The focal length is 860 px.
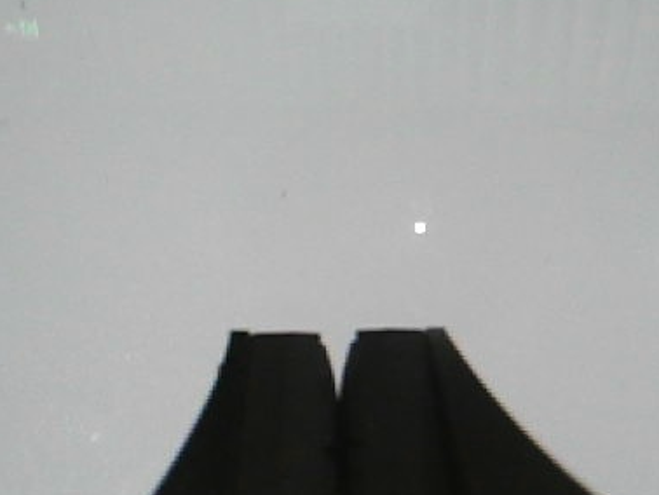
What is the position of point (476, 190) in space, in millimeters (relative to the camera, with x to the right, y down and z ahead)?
(79, -30, 458)

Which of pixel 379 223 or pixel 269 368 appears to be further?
pixel 379 223

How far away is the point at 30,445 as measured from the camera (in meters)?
0.327

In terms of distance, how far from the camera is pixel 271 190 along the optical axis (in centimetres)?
46.1

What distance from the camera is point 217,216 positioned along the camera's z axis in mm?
443

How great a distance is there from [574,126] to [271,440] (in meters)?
0.459

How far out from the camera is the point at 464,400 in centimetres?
9.7

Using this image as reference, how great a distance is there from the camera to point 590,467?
0.315 meters

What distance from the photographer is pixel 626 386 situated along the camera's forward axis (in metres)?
0.346

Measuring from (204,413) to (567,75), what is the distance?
0.522 metres

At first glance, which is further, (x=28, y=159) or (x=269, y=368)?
(x=28, y=159)

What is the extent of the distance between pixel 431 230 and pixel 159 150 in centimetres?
17.3

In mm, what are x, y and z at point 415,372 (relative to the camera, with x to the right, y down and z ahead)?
(10, 15, 105)

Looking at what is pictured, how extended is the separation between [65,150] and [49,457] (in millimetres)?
229

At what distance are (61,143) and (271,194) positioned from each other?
5.52 inches

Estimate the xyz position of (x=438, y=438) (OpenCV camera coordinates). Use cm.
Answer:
(1.2, 2.0, 9.4)

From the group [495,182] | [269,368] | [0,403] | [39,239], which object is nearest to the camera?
[269,368]

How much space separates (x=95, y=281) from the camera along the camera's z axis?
1.321 ft

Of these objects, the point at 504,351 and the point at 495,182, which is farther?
the point at 495,182

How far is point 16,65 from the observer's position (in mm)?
598

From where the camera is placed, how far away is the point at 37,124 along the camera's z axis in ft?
1.732

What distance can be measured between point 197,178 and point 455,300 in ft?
0.550

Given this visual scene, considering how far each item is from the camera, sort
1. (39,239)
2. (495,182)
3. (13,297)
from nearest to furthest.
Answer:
1. (13,297)
2. (39,239)
3. (495,182)
